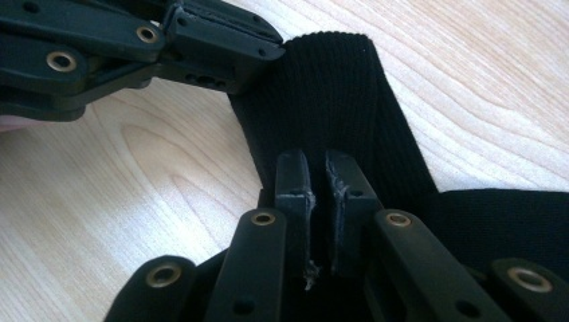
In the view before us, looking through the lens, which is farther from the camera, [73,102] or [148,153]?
[148,153]

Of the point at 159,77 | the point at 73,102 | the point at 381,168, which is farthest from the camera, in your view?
the point at 381,168

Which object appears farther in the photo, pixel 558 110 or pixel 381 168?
pixel 558 110

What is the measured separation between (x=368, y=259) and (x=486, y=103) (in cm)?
11.5

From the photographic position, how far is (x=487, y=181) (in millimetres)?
132

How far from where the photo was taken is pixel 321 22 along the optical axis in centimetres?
15.6

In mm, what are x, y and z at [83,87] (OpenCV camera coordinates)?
(-50, -18, 72)

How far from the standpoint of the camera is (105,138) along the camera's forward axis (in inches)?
5.86

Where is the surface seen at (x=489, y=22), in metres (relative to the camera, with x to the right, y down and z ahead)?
(0.106, -0.071, 0.149)

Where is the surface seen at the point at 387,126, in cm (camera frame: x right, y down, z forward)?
(4.2, -1.4, 11.7)

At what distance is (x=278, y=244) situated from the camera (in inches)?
2.42

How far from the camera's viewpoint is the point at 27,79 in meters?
0.06

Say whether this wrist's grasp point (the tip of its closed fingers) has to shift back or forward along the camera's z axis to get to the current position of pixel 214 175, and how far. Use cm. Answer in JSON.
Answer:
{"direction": "forward", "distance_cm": 2.9}

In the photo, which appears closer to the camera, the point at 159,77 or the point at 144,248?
the point at 159,77

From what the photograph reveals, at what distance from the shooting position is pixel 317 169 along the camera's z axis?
0.312 ft

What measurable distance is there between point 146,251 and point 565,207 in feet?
0.56

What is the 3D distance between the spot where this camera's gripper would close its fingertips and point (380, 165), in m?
0.03

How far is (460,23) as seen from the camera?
15.0 centimetres

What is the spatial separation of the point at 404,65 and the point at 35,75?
14.6 cm

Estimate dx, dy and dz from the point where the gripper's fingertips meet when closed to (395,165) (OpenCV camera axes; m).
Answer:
(0.035, -0.005, 0.003)

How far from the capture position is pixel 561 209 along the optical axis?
10.7 cm

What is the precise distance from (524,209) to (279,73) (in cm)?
10.3

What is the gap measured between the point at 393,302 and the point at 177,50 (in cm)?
9.0

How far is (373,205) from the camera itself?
2.88 inches

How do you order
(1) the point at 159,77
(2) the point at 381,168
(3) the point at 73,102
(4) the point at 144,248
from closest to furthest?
(3) the point at 73,102 → (1) the point at 159,77 → (2) the point at 381,168 → (4) the point at 144,248

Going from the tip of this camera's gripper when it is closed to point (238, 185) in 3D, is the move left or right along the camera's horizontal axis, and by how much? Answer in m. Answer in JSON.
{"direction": "left", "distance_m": 0.031}

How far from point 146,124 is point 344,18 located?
0.12m
